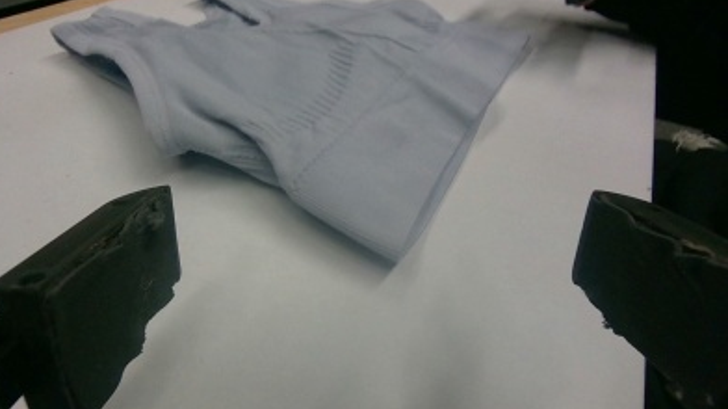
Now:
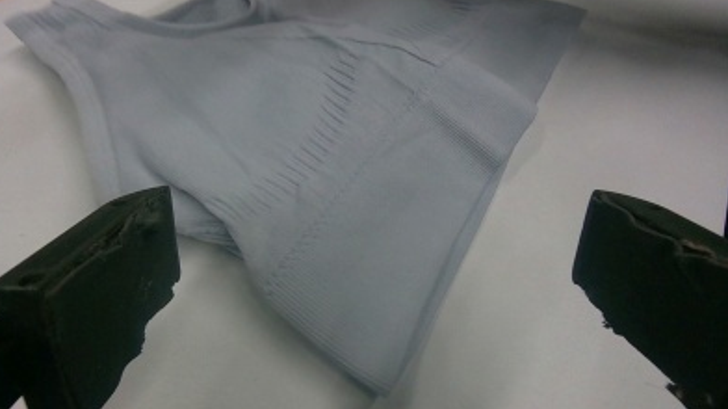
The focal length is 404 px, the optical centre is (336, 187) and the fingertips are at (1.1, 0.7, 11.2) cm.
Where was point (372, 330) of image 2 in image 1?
[380, 216]
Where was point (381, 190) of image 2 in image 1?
[380, 131]
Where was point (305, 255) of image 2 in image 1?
[324, 164]
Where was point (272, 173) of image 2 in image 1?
[291, 114]
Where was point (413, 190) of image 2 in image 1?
[404, 134]
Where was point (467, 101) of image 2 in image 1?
[443, 76]
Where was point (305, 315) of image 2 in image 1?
[326, 202]
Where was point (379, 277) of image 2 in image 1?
[383, 185]
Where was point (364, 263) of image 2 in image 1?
[371, 174]
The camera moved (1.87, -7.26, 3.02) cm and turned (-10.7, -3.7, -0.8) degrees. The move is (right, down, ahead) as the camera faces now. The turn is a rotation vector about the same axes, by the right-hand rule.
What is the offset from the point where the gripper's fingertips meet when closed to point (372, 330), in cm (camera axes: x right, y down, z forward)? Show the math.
Match in image 1: (380, 216)
Lens distortion: small
With the camera's turn undone = (380, 216) rotated by (10.7, 3.7, 0.8) degrees = (407, 141)
Parallax in y = 141 − 330 = -189 px
Pixels from centre = 141 − 187 = -46 px
Depth = (focal length × move down − pixels from centre × move ahead) ÷ parallax = (404 × (-7.26) − (-46) × 3.02) ÷ (-189) = (-2933.04 − (-138.92)) ÷ (-189) = -2794.12 ÷ (-189) = 14.8 cm
Right of the camera = (x − centre x) × depth ÷ focal length = (372 − 336) × 14.8 ÷ 404 = 1.3 cm
Down from the camera = (y − centre y) × depth ÷ focal length = (330 − 187) × 14.8 ÷ 404 = 5.2 cm
From the fingertips = (right, down, depth) − fingertips = (1.3, 5.2, 14.8) − (1.1, 0.7, 11.2) = (0.2, 4.5, 3.6) cm
Between the fingers? no
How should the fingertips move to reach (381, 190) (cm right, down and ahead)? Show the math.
Match in image 1: (380, 131)
Lens distortion: small
With the camera's turn undone = (380, 131) rotated by (10.7, 3.7, 0.8) degrees = (411, 51)
Parallax in y = 51 − 190 = -139 px
Pixels from centre = 51 − 187 = -136 px
Depth = (focal length × move down − pixels from centre × move ahead) ÷ parallax = (404 × (-7.26) − (-136) × 3.02) ÷ (-139) = (-2933.04 − (-410.72)) ÷ (-139) = -2522.32 ÷ (-139) = 18.1 cm
Right of the camera = (x − centre x) × depth ÷ focal length = (381 − 336) × 18.1 ÷ 404 = 2.0 cm
Down from the camera = (y − centre y) × depth ÷ focal length = (190 − 187) × 18.1 ÷ 404 = 0.1 cm
From the fingertips = (right, down, depth) − fingertips = (2.0, 0.1, 18.1) − (1.1, 0.7, 11.2) = (0.9, -0.6, 6.9) cm
Between the fingers? no
